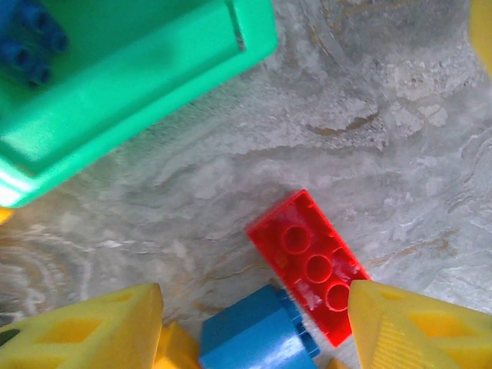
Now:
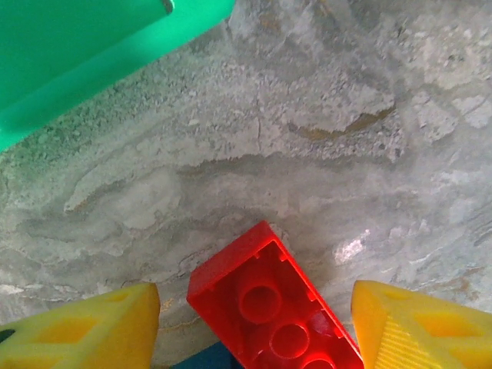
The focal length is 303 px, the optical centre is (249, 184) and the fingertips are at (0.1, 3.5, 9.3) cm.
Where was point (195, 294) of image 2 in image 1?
[253, 230]
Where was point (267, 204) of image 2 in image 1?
[295, 181]
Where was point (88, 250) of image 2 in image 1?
[169, 214]
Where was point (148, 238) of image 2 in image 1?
[211, 206]
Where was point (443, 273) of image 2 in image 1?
[427, 234]
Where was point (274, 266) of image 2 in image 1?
[305, 212]
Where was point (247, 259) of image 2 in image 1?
[287, 205]
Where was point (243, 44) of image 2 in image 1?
[274, 73]
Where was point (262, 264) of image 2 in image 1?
[297, 211]
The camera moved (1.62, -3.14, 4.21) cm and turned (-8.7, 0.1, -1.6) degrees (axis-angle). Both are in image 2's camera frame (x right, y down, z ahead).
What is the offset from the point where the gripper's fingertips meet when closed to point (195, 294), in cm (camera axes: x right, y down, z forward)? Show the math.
Match in image 1: (253, 230)
Lens distortion: small
Without the rotation = (253, 230) rotated by (8.7, -0.1, 1.6) degrees = (252, 184)
Disparity in y = 184 - 294 = -110 px
Pixels from centre = 184 - 184 = 0 px
Depth = (focal length * move down - pixels from centre * move ahead) / disparity = (303 * (-3.14) - 0 * 4.21) / (-110) = (-951.42 - 0) / (-110) = -951.42 / (-110) = 8.6 cm
Right of the camera = (x - centre x) * depth / focal length = (195 - 249) * 8.6 / 303 = -1.5 cm
Down from the camera = (y - centre y) * depth / focal length = (294 - 184) * 8.6 / 303 = 3.1 cm
From the fingertips = (right, down, depth) - fingertips = (-1.5, 3.1, 8.6) - (0.1, 3.5, 9.3) = (-1.6, -0.4, -0.7) cm
If I closed now, would that point be between the fingertips? yes
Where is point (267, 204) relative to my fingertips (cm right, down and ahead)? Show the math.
Match in image 1: (295, 181)
Lens distortion: small
Without the rotation = (295, 181) rotated by (8.7, -0.1, 1.6) degrees = (296, 136)
Disparity in y = 136 - 204 = -68 px
Pixels from centre = 136 - 184 = -48 px
Depth = (focal length * move down - pixels from centre * move ahead) / disparity = (303 * (-3.14) - (-48) * 4.21) / (-68) = (-951.42 - (-202.08)) / (-68) = -749.34 / (-68) = 11.0 cm
Right of the camera = (x - centre x) * depth / focal length = (267 - 249) * 11.0 / 303 = 0.7 cm
Down from the camera = (y - centre y) * depth / focal length = (204 - 184) * 11.0 / 303 = 0.7 cm
From the fingertips = (right, down, depth) - fingertips = (0.7, 0.7, 11.0) - (0.1, 3.5, 9.3) = (0.6, -2.8, 1.7) cm
If I closed now, would that point be between the fingertips? no
